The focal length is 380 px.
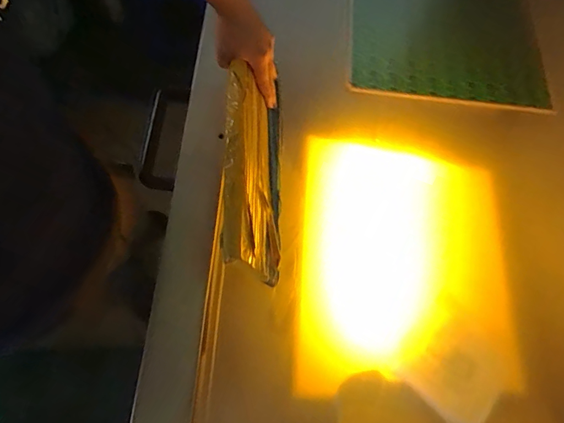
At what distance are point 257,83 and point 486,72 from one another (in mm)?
470

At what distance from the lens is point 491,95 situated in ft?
2.385

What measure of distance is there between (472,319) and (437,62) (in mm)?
537

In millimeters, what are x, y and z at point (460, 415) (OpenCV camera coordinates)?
(321, 367, 683)

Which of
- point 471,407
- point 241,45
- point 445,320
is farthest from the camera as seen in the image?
point 445,320

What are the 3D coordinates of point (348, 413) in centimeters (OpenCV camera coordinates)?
(13.3, 40.3, 75.6)

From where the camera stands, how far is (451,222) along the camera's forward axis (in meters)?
0.922

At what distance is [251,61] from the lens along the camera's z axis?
58.6 cm

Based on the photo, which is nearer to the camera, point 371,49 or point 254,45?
point 254,45

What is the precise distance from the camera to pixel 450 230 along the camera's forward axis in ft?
3.005

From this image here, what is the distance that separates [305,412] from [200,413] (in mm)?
317

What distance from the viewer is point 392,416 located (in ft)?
2.511

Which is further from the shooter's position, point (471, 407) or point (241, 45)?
point (471, 407)

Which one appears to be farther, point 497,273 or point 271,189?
point 497,273

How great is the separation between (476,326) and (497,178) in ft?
1.154

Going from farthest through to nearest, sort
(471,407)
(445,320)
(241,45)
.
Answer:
(445,320) > (471,407) > (241,45)

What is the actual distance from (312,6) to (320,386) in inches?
31.87

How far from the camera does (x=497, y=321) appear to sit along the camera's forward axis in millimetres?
808

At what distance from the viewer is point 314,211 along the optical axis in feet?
3.064

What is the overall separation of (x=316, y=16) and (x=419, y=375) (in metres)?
0.764

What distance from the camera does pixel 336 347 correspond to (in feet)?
2.613

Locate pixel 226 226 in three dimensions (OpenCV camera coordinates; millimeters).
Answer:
(-70, 18, 480)

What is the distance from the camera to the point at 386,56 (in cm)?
76.0
